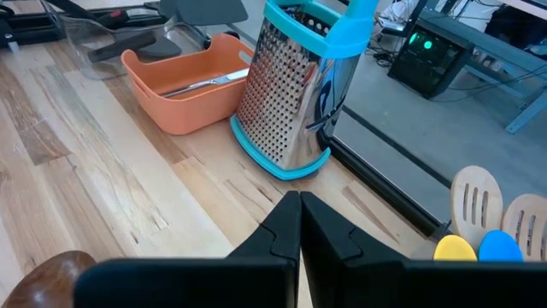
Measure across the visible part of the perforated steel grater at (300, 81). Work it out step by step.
Actual size: about 12.8 cm
Edges: (250, 66), (344, 95)
Size in pixels = sqrt((344 - 250)^2 + (95 - 66)^2) = 98 px
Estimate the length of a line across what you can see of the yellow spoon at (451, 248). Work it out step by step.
Actual size: about 3.5 cm
Edges: (436, 248), (472, 248)
Size in pixels = 472 - 436 = 36 px
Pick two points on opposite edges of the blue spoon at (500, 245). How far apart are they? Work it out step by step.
Actual size: about 3.7 cm
Edges: (479, 245), (517, 245)
Size in pixels = 517 - 479 = 38 px
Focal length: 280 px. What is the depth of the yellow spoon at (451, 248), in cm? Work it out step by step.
Distance from the camera = focal length * actual size / size in pixels = 280 * 3.5 / 36 = 27.2 cm
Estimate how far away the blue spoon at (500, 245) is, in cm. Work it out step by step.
Distance from the camera = focal length * actual size / size in pixels = 280 * 3.7 / 38 = 27.3 cm
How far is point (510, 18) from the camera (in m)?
2.319
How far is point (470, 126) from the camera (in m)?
2.389
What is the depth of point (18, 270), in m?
0.265
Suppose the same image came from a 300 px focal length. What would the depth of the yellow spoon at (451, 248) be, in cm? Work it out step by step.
Distance from the camera = focal length * actual size / size in pixels = 300 * 3.5 / 36 = 29.2 cm
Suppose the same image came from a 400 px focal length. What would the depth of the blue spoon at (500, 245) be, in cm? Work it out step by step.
Distance from the camera = focal length * actual size / size in pixels = 400 * 3.7 / 38 = 38.9 cm
